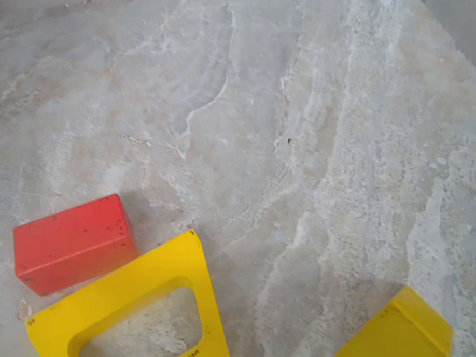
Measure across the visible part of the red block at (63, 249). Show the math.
True size ≈ 5.9 cm
Edges: (15, 266), (129, 227)
Size in the image = √((129 - 15)² + (266 - 227)²) = 120 px
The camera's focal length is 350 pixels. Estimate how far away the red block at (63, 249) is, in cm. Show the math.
Distance from the camera = focal length × true size / size in the image = 350 × 5.9 / 120 = 17.2 cm
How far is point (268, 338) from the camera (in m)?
0.182
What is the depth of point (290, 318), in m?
0.187
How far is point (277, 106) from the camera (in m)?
0.271
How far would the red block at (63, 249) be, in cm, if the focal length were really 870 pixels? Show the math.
Distance from the camera = focal length × true size / size in the image = 870 × 5.9 / 120 = 42.8 cm
